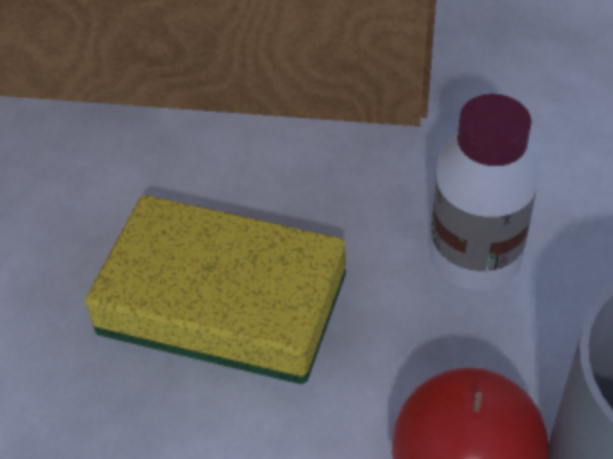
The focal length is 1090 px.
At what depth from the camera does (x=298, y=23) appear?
0.530m

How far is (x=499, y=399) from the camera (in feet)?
1.328

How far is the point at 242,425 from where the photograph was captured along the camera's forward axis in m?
0.464

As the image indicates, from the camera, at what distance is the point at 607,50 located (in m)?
0.608

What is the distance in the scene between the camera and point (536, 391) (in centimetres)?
47.0

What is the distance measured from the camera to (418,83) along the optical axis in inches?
21.64

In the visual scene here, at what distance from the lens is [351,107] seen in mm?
569

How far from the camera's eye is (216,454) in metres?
0.456

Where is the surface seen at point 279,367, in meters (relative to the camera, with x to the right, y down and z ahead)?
(-0.011, 0.059, 0.469)

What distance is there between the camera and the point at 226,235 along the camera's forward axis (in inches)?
19.52
